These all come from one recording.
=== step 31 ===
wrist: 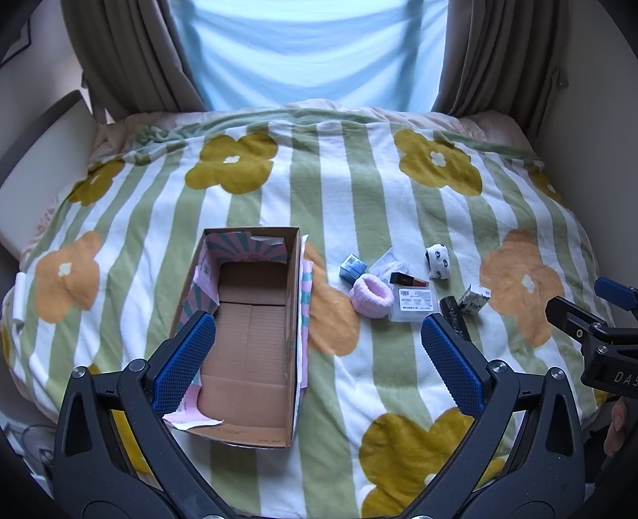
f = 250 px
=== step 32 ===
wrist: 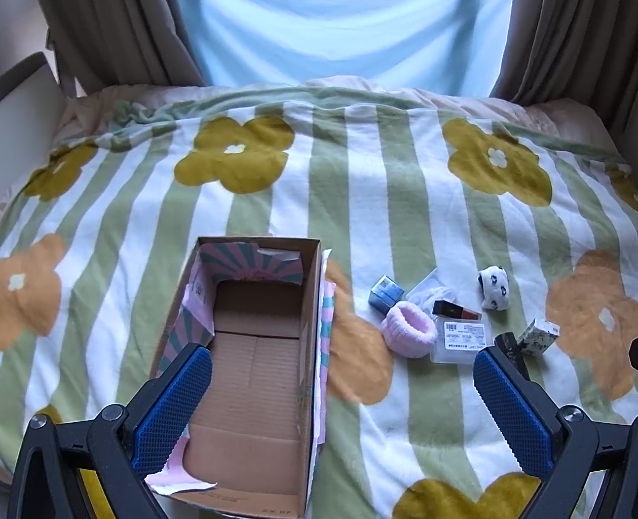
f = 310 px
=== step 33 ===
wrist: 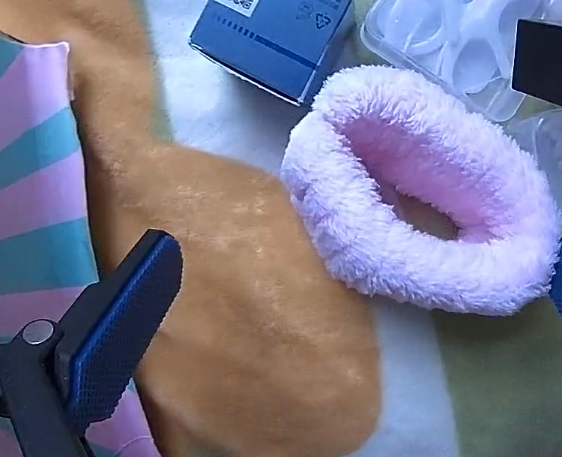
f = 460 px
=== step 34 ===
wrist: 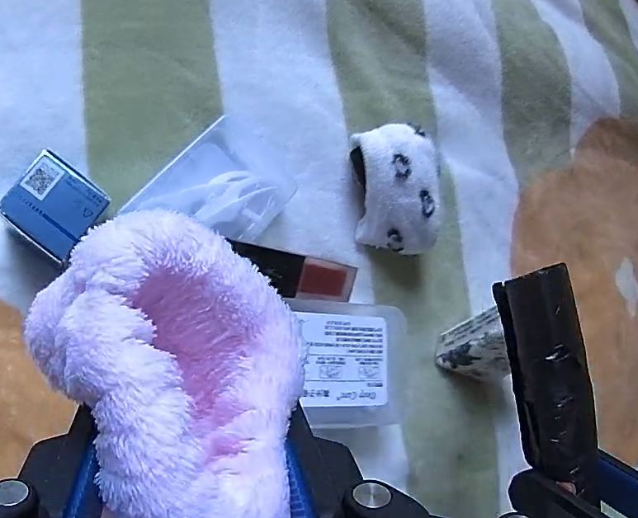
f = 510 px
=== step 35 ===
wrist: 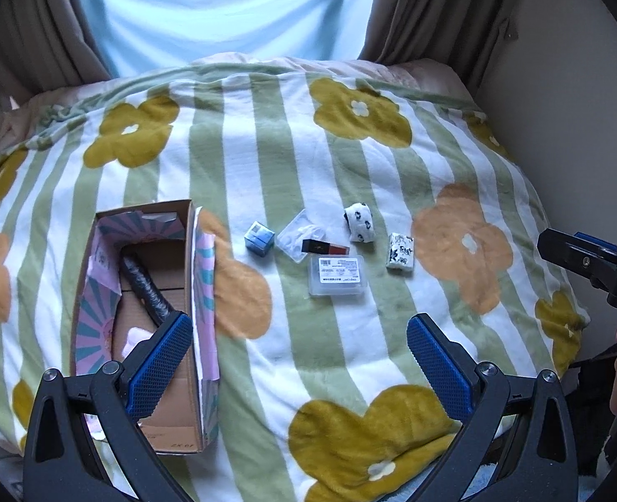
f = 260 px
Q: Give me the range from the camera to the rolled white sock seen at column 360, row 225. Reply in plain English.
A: The rolled white sock seen at column 360, row 225 is at a depth of 0.423 m.
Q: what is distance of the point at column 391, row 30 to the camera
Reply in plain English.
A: The camera's distance to the point at column 391, row 30 comes out to 0.593 m.
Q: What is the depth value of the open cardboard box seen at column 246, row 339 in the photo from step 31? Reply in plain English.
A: Looking through the camera, the open cardboard box seen at column 246, row 339 in the photo from step 31 is about 0.373 m away.
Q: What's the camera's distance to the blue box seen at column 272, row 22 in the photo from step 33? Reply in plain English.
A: From where the picture was taken, the blue box seen at column 272, row 22 in the photo from step 33 is about 0.112 m away.
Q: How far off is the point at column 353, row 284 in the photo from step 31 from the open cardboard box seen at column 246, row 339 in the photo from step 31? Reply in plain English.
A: From the open cardboard box seen at column 246, row 339 in the photo from step 31 to the point at column 353, row 284 in the photo from step 31 it is 0.212 m.
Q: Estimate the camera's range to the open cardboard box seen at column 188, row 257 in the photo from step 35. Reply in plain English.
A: Along the camera's viewing axis, the open cardboard box seen at column 188, row 257 in the photo from step 35 is 0.282 m out.
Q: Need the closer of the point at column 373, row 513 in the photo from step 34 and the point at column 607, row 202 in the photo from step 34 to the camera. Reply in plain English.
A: Checking the point at column 373, row 513 in the photo from step 34 against the point at column 607, row 202 in the photo from step 34, the one with less depth is the point at column 373, row 513 in the photo from step 34.
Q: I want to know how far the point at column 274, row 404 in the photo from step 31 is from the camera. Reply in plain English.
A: Seen from the camera, the point at column 274, row 404 in the photo from step 31 lies at a depth of 0.306 m.
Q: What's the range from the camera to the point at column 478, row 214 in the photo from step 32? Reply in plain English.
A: The z-distance from the camera to the point at column 478, row 214 in the photo from step 32 is 0.493 m.
